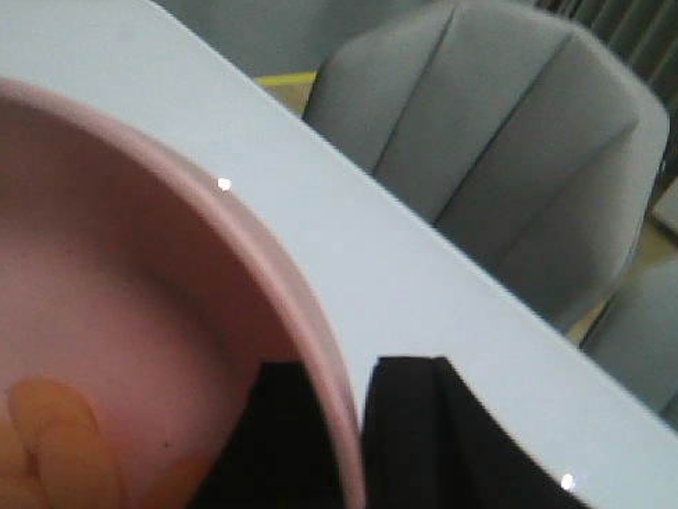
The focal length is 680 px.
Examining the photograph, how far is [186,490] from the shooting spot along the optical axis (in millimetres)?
145

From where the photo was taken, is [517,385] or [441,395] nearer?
[441,395]

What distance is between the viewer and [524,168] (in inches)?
37.04

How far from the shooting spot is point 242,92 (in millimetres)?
786

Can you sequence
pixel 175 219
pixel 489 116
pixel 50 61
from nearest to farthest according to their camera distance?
pixel 175 219
pixel 50 61
pixel 489 116

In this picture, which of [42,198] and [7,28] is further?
[7,28]

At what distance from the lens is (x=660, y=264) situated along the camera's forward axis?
2.675 ft

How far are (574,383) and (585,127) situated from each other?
1.361 ft

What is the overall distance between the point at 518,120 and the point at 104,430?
887mm

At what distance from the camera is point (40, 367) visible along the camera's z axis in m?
0.154

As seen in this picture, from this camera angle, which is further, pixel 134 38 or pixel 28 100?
pixel 134 38

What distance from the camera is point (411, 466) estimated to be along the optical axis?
0.088 metres

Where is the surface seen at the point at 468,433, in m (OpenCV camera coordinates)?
(0.017, 0.023, 0.089)

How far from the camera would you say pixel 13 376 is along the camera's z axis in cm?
15.4

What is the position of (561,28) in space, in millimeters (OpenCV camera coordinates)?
(309, -313, 941)

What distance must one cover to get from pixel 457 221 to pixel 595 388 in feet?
1.430

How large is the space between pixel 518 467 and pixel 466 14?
953mm

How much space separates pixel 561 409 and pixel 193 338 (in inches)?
19.49

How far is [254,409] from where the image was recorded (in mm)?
99

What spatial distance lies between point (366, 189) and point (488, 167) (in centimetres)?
31.6

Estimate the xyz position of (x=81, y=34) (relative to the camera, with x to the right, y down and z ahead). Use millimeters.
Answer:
(-282, -241, 745)

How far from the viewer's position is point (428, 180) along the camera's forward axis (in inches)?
40.01

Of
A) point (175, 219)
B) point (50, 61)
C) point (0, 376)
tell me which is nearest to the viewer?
point (175, 219)
